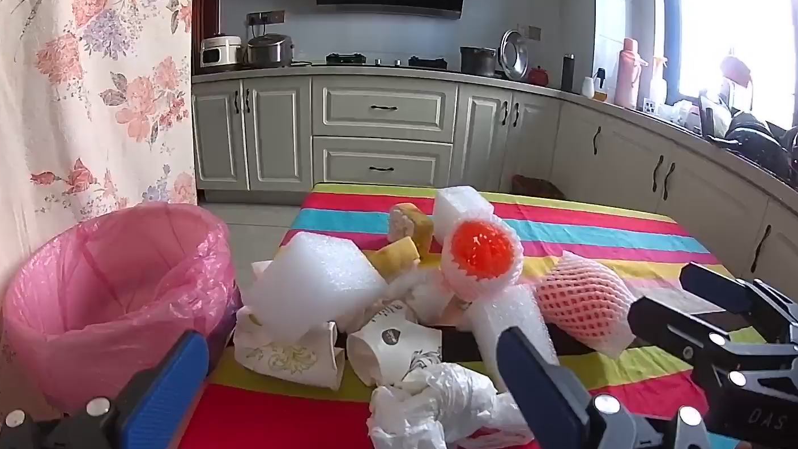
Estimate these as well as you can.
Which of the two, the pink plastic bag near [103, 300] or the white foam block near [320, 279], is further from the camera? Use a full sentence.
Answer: Checking the pink plastic bag near [103, 300] against the white foam block near [320, 279], the farther from the camera turns out to be the pink plastic bag.
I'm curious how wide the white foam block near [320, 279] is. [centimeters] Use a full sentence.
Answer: Measured across, the white foam block near [320, 279] comes to 5.8 cm.
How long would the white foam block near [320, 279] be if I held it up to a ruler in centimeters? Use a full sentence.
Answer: At its longest, the white foam block near [320, 279] measures roughly 8.6 cm.
